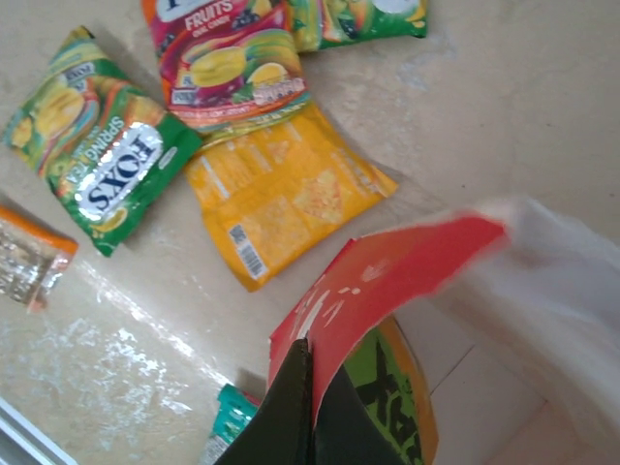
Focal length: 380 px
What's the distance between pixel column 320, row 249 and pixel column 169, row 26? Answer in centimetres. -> 23.4 cm
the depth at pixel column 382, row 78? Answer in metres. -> 0.331 m
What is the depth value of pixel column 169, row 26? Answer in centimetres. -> 32.9 cm
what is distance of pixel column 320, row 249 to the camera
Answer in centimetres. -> 33.6 cm
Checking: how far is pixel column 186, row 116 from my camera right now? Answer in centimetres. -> 32.9 cm
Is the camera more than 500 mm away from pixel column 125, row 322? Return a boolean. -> false
